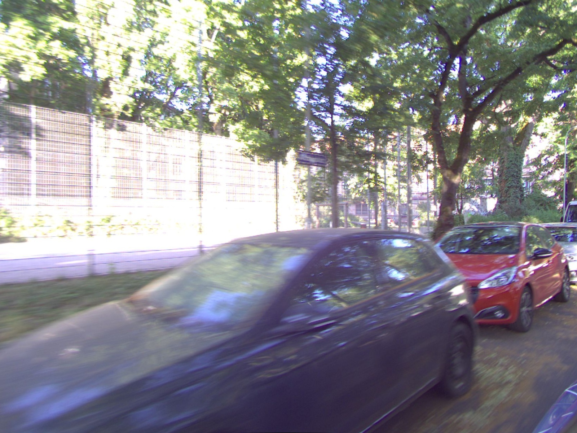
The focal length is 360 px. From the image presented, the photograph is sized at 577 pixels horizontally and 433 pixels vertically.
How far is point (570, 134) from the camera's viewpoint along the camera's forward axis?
28.4 metres

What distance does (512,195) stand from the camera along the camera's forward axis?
2230cm

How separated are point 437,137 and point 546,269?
810cm

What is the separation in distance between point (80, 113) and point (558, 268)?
943 cm

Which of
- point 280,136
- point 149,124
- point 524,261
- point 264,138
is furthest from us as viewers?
point 264,138

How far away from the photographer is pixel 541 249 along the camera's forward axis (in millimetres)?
5370

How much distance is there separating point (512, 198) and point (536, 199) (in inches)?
187

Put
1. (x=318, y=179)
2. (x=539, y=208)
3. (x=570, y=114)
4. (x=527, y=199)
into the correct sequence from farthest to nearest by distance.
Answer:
1. (x=570, y=114)
2. (x=527, y=199)
3. (x=539, y=208)
4. (x=318, y=179)

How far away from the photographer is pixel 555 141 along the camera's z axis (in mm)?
28938

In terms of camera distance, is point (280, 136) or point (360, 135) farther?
point (360, 135)

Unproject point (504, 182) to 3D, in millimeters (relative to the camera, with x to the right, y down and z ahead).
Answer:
(13803, -2094, 22838)

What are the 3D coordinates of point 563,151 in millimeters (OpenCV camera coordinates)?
(21715, -4912, 28150)

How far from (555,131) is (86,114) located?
3703cm

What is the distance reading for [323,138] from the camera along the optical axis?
8.71 metres

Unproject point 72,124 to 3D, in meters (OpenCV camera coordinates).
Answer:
(-12.97, -5.30, 21.47)

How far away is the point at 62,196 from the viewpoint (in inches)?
844

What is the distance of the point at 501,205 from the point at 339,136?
19.1 metres

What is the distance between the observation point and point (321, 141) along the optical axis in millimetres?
8188

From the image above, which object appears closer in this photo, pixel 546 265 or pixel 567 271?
pixel 546 265

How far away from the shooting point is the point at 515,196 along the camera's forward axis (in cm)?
2219

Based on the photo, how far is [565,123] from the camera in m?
30.1

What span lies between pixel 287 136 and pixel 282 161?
2.89 ft

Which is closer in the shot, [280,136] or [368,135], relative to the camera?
[280,136]
